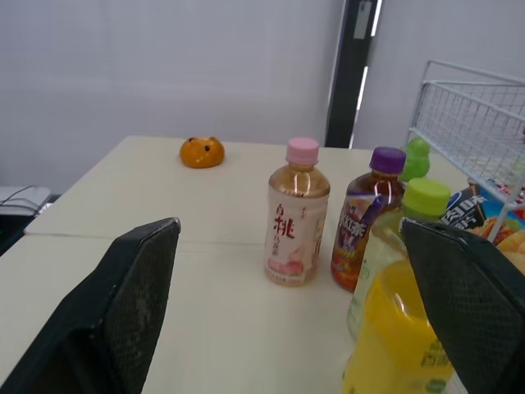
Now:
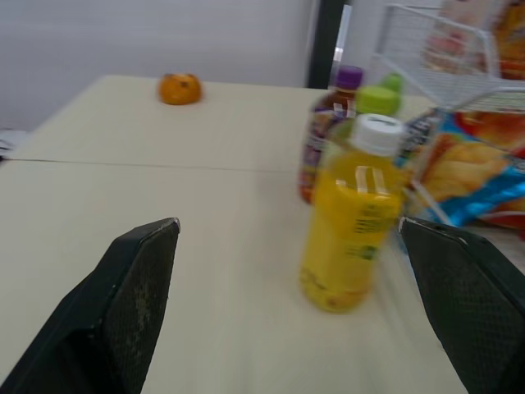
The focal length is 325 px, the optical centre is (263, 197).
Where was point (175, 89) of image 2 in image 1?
[197, 153]
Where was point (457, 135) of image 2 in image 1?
[513, 221]
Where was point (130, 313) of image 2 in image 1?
on the gripper
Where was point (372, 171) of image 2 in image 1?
hidden
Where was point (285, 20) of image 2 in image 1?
[305, 81]
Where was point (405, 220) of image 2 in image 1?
on the gripper
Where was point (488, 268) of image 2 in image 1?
on the gripper
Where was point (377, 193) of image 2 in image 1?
hidden
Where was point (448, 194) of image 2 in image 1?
hidden
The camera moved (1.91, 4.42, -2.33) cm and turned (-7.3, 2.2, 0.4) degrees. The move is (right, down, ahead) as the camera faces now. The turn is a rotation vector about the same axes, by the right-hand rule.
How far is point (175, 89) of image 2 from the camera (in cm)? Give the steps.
Same point in image 1: (197, 153)
Lens distortion: small
Without the rotation = (197, 153) rotated by (7.3, -2.2, -0.4) degrees = (182, 110)
Disparity in y = 110 - 89 = 21 px
Pixels from centre = 110 - 197 = -87 px
Depth = (focal length · move down - pixels from centre · move ahead) / disparity = (325 · 4.42 - (-87) · (-2.33)) / 21 = (1436.5 - 202.71) / 21 = 1233.79 / 21 = 58.8 cm
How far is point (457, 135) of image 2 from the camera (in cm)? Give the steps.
Same point in image 1: (513, 221)
Lens distortion: small
Without the rotation = (513, 221) rotated by (7.3, -2.2, -0.4) degrees = (493, 178)
Disparity in y = 178 - 135 = 43 px
Pixels from centre = 178 - 197 = -19 px
Depth = (focal length · move down - pixels from centre · move ahead) / disparity = (325 · 4.42 - (-19) · (-2.33)) / 43 = (1436.5 - 44.27) / 43 = 1392.23 / 43 = 32.4 cm
